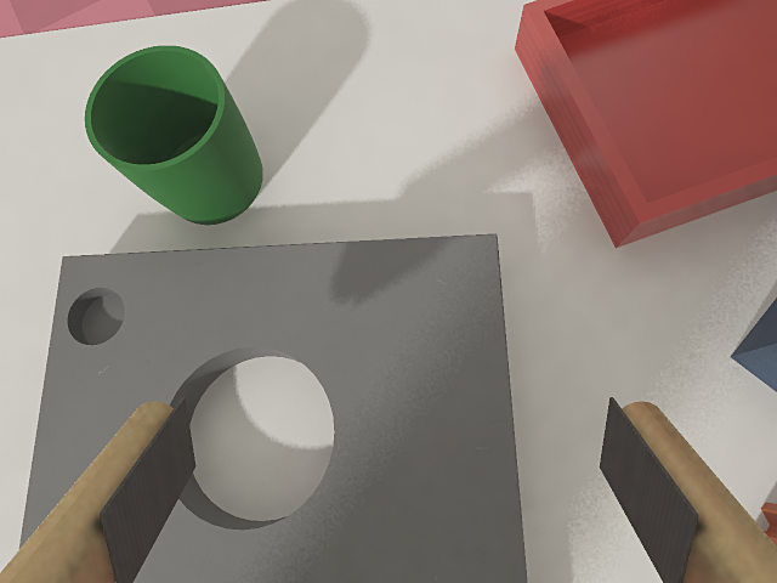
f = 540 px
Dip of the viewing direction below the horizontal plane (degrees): 74
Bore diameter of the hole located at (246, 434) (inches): 2.0
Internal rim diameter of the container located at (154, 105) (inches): 1.5
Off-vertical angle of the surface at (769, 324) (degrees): 0
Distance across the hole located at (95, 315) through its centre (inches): 0.7
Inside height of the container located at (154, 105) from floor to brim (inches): 1.6
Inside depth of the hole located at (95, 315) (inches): 0.3
